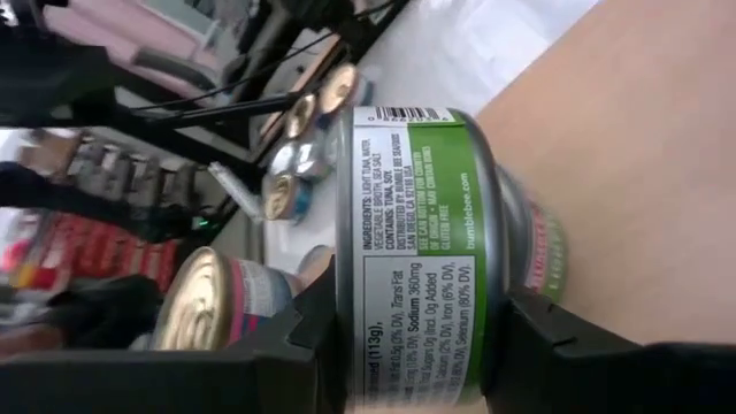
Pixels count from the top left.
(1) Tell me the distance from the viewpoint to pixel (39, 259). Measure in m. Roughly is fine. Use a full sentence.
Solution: The range from the camera to pixel (39, 259) is 2.31 m.
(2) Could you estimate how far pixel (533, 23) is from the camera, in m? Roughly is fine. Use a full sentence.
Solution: From the viewpoint of this photo, pixel (533, 23) is 0.40 m away.
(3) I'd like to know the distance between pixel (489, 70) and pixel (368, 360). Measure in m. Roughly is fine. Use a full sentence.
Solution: The straight-line distance between pixel (489, 70) and pixel (368, 360) is 0.42 m.
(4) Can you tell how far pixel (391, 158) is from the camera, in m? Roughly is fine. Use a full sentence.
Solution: From the lens, pixel (391, 158) is about 0.08 m away.
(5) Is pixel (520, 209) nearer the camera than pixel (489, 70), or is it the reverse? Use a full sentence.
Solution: In the comparison between pixel (520, 209) and pixel (489, 70), the closer to the camera is pixel (520, 209).
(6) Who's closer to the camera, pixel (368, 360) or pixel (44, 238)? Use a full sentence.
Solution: Between pixel (368, 360) and pixel (44, 238), the one that comes first in depth is pixel (368, 360).
